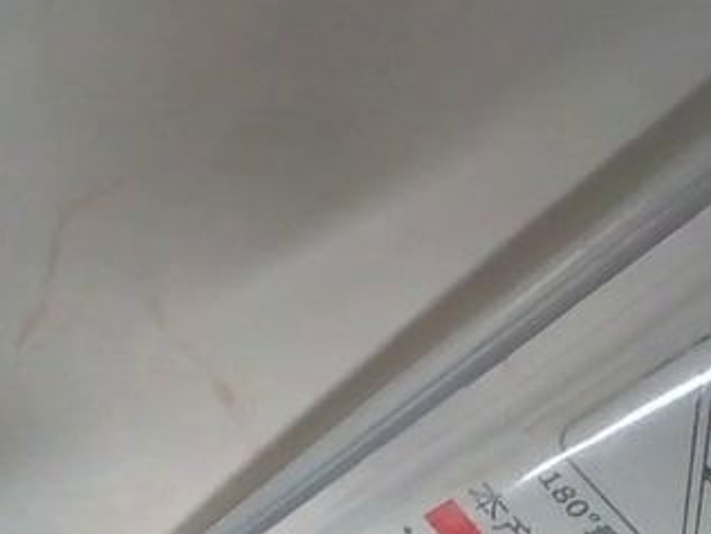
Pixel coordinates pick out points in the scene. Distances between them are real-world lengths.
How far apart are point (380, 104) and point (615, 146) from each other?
2.6 cm

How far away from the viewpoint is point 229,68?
0.106m

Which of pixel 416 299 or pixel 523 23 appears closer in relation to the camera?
pixel 523 23

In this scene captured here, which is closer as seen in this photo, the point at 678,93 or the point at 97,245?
the point at 678,93

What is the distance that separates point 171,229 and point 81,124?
19 mm

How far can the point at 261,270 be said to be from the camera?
118 millimetres

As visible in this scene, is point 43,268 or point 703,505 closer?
point 703,505

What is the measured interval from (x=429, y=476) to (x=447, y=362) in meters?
0.020

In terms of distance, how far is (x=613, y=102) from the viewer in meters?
0.084

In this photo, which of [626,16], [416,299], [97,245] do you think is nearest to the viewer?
[626,16]

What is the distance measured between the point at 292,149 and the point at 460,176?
2.2cm

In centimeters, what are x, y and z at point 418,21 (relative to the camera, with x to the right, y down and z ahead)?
(0.7, -2.5, 9.1)

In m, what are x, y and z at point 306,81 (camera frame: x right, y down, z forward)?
(-0.005, -0.021, 0.101)

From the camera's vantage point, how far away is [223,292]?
4.85 inches

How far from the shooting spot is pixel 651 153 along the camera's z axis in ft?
0.275

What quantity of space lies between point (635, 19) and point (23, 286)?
0.107 meters

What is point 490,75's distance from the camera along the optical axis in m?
0.089

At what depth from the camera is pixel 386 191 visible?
0.102 metres

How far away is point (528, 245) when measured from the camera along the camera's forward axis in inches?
3.74

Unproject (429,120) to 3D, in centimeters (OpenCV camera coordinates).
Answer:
(0.8, -1.6, 9.5)

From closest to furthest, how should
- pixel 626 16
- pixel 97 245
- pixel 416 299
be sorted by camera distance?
pixel 626 16
pixel 416 299
pixel 97 245

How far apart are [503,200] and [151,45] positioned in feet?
0.158

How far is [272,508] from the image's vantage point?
0.455ft
